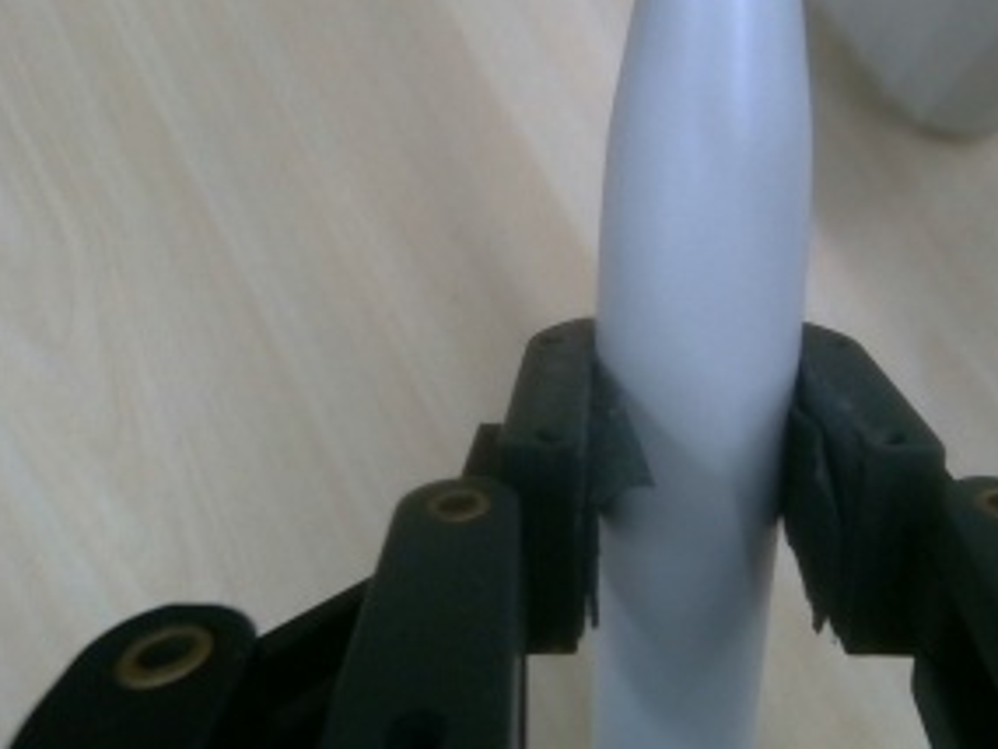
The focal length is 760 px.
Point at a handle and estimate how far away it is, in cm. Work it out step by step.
Pixel: (698, 344)
Edges: (595, 323), (801, 334)
Apparent size = √((801 - 595)² + (334 - 323)²) = 206 px
Real size ≈ 2.4 cm
Distance from the camera = focal length × real size / apparent size = 760 × 2.4 / 206 = 8.9 cm
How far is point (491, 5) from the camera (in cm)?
21.1
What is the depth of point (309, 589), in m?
0.185
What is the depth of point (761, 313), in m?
0.084
